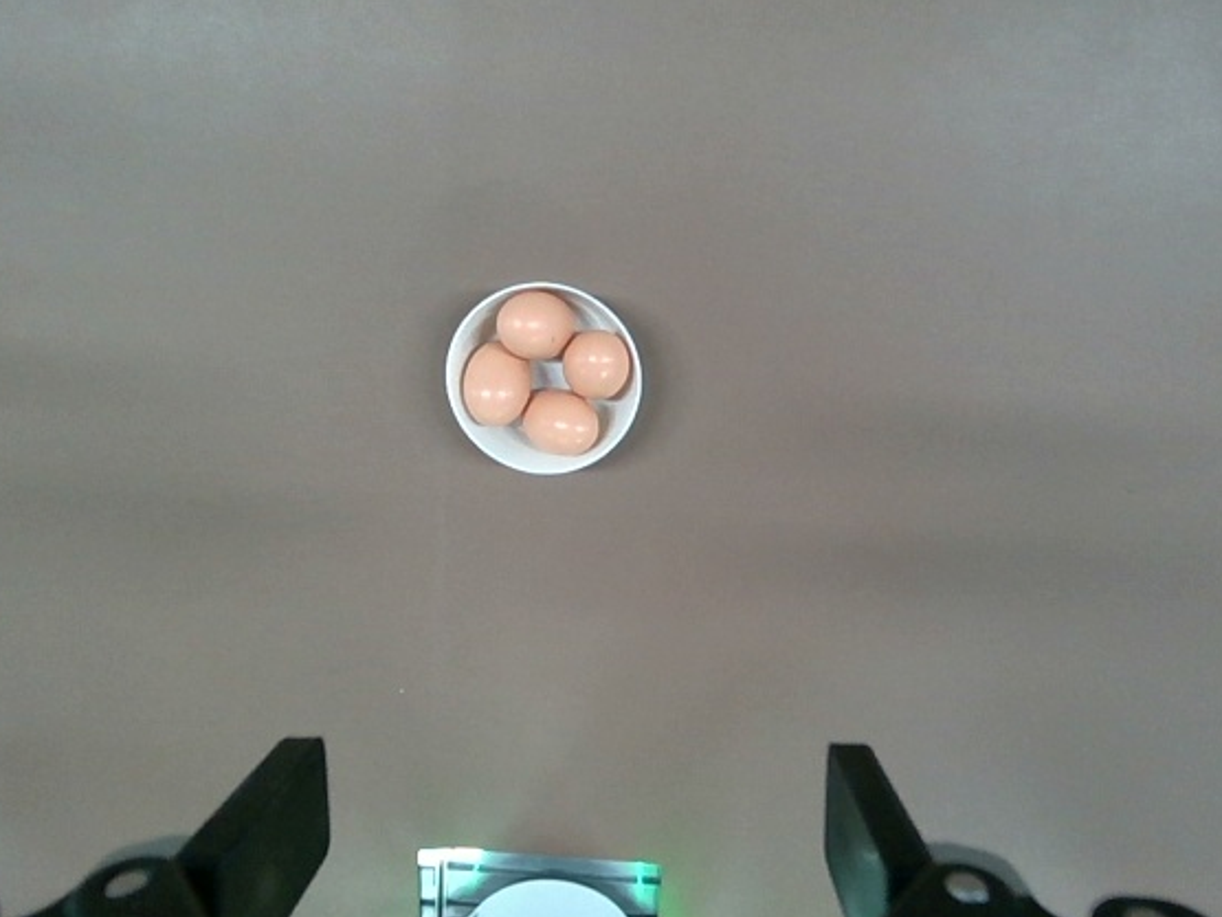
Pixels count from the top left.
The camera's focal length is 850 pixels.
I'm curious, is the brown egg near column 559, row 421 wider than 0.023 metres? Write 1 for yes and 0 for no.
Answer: 1
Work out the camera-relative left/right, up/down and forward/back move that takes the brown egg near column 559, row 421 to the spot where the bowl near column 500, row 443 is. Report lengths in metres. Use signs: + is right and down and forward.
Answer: -0.039, 0.013, 0.013
